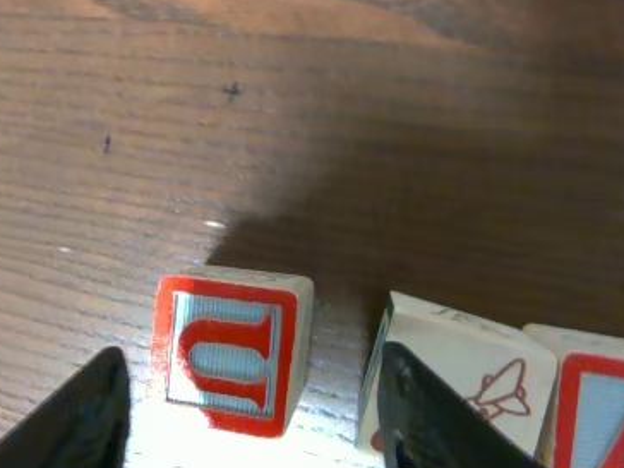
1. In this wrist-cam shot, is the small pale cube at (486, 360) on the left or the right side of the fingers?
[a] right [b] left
[a]
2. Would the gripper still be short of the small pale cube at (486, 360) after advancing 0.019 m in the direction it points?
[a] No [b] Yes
[a]
